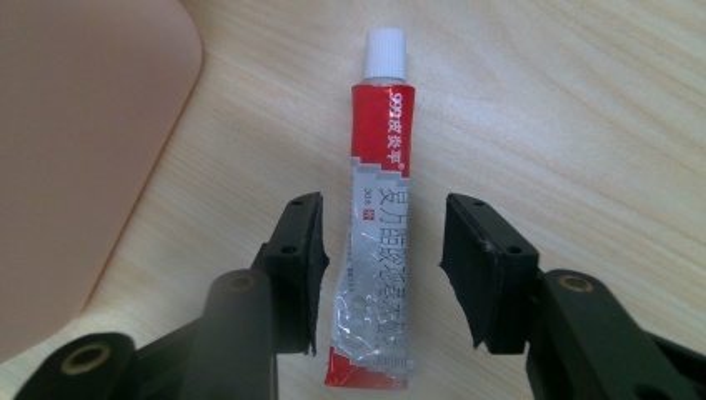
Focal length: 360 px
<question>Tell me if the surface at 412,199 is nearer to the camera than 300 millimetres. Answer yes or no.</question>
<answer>yes</answer>
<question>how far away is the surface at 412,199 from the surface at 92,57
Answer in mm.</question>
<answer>It comes to 106 millimetres.</answer>
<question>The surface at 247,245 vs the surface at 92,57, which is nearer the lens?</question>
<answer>The surface at 92,57 is closest.</answer>
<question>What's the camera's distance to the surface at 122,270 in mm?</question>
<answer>Depth: 154 millimetres.</answer>
